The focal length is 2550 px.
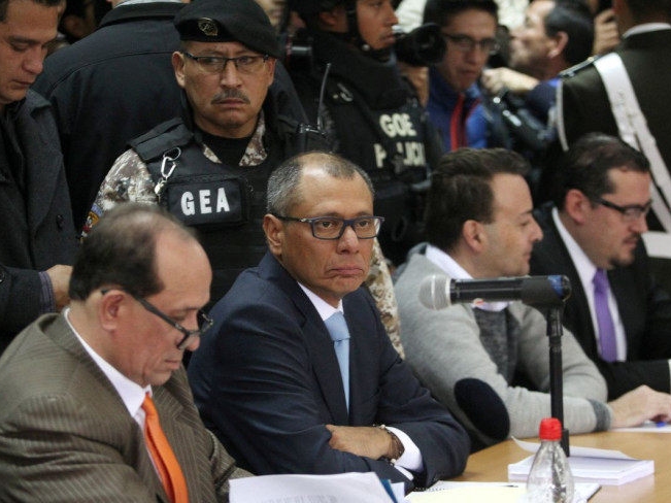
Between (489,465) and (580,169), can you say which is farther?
(580,169)

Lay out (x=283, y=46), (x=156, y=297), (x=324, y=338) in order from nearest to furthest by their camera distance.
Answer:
(x=156, y=297), (x=324, y=338), (x=283, y=46)

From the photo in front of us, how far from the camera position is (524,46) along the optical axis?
41.9 ft

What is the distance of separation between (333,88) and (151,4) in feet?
3.86

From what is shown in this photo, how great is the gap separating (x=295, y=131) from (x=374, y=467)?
1550mm

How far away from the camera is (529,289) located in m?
5.63

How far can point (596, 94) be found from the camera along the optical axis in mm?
9617

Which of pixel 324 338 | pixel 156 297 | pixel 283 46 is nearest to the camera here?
pixel 156 297

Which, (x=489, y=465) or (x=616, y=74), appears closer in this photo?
(x=489, y=465)

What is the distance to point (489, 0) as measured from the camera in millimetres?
10906

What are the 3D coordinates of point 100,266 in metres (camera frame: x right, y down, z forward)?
(-0.45, 0.03, 4.88)

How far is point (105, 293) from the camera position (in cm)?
482

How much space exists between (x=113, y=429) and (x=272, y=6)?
532 centimetres

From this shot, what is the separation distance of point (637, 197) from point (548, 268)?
428mm

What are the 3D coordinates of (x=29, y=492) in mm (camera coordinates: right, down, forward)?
(-546, 429, 4543)

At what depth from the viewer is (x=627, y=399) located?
809 centimetres

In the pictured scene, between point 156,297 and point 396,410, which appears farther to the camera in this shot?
point 396,410

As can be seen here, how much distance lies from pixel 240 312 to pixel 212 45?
44.3 inches

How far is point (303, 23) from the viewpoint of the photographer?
914cm

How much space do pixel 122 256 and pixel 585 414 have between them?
3174 mm

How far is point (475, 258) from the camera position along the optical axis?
840cm

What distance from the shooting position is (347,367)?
6.58 meters

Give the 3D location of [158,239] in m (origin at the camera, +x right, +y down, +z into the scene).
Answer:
(-0.34, -0.02, 4.92)
